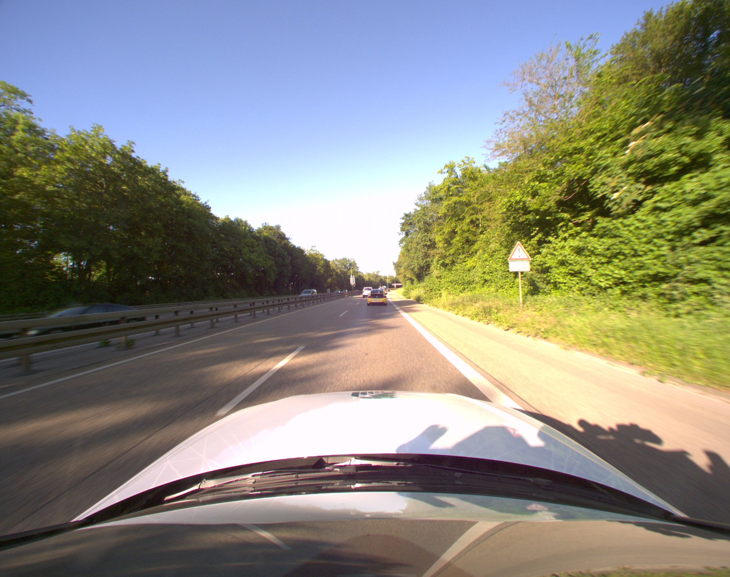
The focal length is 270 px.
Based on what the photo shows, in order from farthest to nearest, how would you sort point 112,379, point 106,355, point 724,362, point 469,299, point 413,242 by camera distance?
point 413,242
point 469,299
point 106,355
point 112,379
point 724,362

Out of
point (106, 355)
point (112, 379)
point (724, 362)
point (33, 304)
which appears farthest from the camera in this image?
point (33, 304)

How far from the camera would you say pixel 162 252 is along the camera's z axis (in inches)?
1048

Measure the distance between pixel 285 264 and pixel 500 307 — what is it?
5090 centimetres

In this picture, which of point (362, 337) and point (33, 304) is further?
point (33, 304)

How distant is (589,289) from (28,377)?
50.7 ft

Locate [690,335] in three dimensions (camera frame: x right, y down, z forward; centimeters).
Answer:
(541, 82, 461)

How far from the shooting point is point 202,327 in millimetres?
12594

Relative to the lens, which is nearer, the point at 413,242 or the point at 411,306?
the point at 411,306

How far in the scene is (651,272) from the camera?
7860 millimetres

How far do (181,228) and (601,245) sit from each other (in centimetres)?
3995

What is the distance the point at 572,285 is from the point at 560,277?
72 cm

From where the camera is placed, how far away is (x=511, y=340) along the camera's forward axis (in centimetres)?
769

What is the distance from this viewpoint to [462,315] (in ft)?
47.6

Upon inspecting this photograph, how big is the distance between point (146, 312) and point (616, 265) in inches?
594

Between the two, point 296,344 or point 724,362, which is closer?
point 724,362

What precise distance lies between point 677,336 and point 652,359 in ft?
1.77

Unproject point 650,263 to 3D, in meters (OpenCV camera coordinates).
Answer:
(8.14, -0.68, 7.92)

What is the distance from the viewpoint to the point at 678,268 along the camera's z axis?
716cm

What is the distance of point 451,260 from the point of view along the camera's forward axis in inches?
1198

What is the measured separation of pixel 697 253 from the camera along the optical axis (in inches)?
266

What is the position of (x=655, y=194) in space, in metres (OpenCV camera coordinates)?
(8.33, -2.65, 7.98)

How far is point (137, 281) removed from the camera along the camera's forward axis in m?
23.8
